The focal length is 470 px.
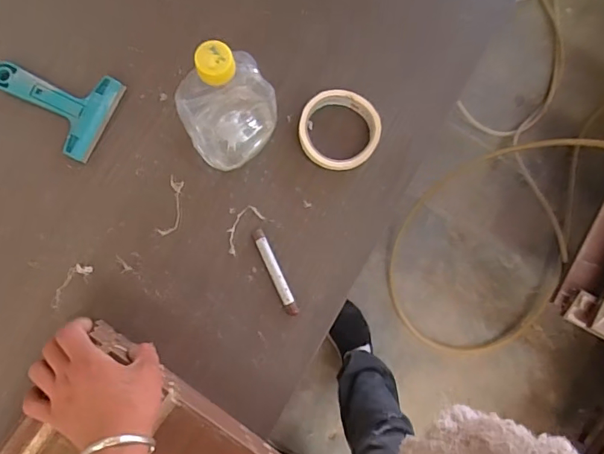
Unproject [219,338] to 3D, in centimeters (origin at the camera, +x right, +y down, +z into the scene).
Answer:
(-9.2, 12.6, 53.1)

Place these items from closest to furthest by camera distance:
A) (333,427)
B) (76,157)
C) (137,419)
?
(137,419) < (76,157) < (333,427)

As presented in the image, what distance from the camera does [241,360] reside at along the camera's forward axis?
530 mm

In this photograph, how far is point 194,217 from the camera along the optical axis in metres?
0.546

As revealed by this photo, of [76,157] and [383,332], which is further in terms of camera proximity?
[383,332]

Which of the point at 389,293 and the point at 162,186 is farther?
the point at 389,293

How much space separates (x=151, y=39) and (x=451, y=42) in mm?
368

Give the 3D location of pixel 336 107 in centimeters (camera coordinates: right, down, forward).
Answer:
(4.1, -14.3, 56.6)

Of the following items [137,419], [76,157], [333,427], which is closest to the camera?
[137,419]

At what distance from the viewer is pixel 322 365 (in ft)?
4.135

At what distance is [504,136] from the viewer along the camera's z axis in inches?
47.41

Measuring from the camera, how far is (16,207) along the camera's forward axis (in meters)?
0.544

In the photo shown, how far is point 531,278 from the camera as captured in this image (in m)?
1.183

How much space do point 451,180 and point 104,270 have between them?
35.42 inches

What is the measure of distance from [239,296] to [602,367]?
3.112 ft

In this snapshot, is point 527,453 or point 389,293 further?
point 389,293

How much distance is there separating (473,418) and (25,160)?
562mm

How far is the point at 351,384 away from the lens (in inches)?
39.88

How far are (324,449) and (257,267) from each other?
780mm

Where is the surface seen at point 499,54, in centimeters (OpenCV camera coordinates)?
(51.7, -45.3, 123.9)

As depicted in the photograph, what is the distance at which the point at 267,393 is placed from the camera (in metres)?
0.527

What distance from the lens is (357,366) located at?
40.43 inches

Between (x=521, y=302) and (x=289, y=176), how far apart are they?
2.889ft
